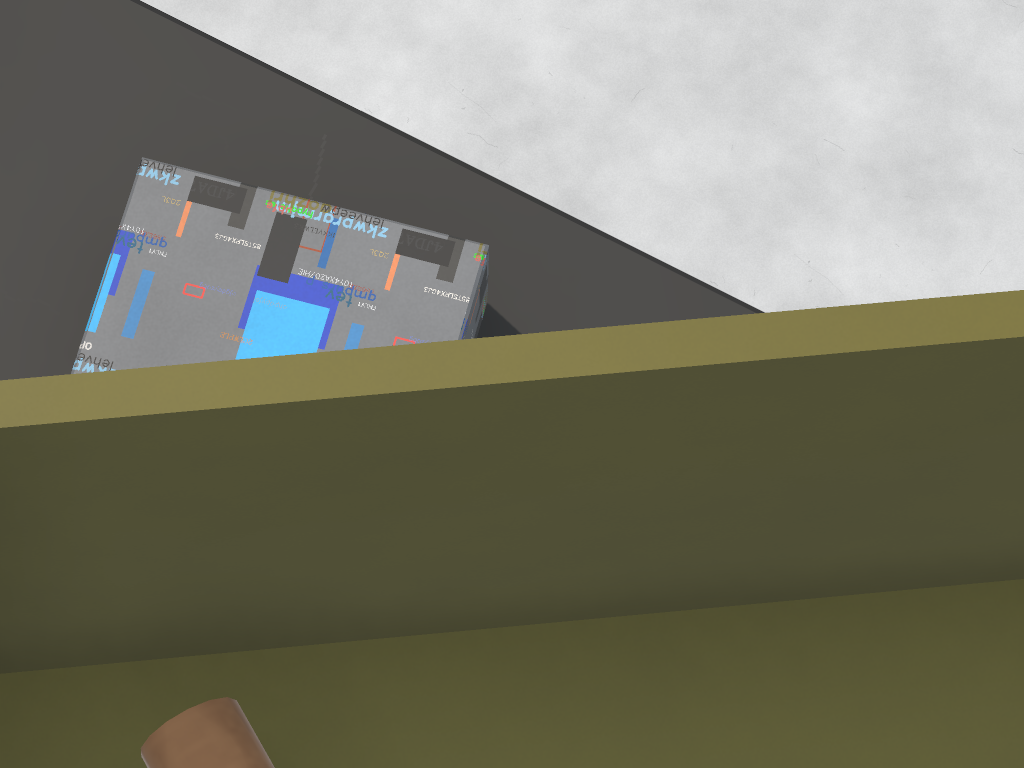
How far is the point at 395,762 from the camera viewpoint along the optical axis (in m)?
0.867

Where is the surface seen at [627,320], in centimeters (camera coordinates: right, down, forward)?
(2.8, -1.6, 90.9)

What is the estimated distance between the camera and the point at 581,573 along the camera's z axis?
33.25 inches

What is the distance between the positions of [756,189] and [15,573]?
1054mm

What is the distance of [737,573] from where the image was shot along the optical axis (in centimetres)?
85.7

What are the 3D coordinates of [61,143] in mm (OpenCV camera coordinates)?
(-112, -60, 923)

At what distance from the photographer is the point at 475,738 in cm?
86.9

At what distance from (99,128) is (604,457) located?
212 mm

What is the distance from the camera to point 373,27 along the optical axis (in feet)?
6.068

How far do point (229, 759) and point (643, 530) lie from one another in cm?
10.6

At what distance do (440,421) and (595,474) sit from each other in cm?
5.3

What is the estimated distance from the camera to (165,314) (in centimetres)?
86.7

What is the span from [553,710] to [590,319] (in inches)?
3.94

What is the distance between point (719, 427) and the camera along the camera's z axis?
759 millimetres

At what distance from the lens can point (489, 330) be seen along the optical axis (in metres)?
0.908

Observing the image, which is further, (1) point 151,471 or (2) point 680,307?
(2) point 680,307

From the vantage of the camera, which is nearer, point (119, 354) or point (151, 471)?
point (151, 471)

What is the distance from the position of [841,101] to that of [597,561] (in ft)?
3.376

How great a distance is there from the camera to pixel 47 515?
2.521 ft

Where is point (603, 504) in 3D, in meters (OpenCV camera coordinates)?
(0.020, 0.026, 0.799)
